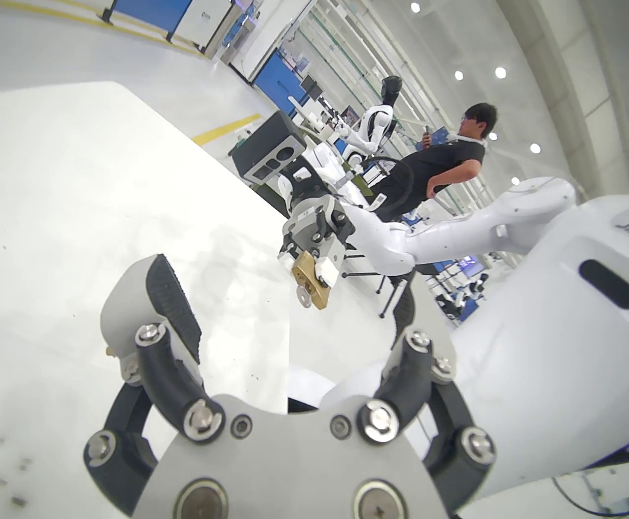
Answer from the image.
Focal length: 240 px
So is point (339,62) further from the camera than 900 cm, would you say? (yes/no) No.
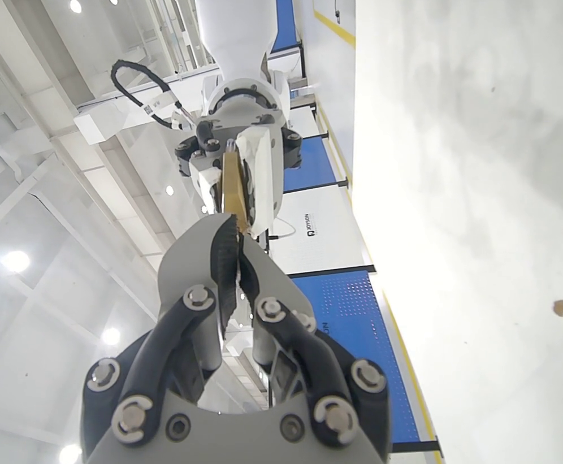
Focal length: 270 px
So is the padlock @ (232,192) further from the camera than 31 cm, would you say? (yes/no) No.
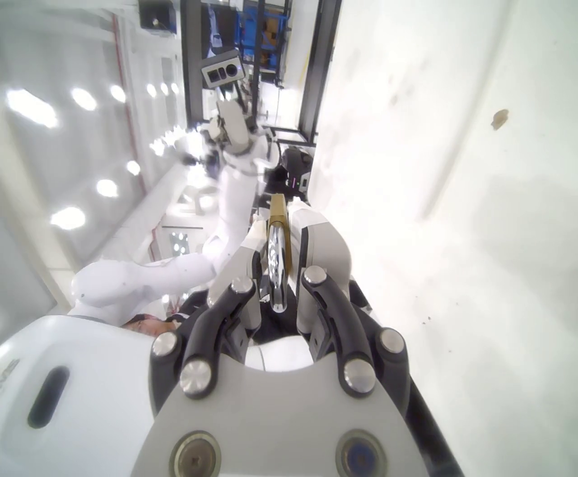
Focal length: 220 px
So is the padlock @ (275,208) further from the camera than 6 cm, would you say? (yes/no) Yes.
